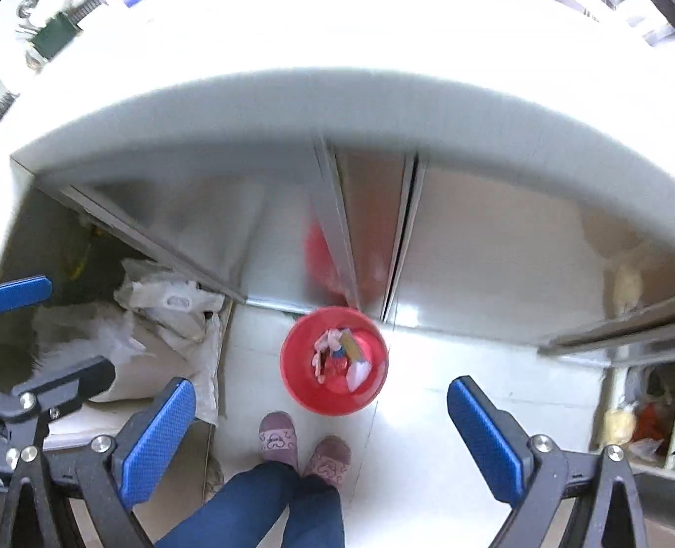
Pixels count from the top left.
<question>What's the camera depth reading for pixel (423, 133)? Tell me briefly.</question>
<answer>Pixel (423, 133) sits about 11.4 centimetres away.</answer>
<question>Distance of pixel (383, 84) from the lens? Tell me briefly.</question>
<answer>9.4 centimetres.</answer>
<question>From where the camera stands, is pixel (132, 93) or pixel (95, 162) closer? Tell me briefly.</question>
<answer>I'd say pixel (132, 93).</answer>
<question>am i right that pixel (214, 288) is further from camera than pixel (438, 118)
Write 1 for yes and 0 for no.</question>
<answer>1</answer>
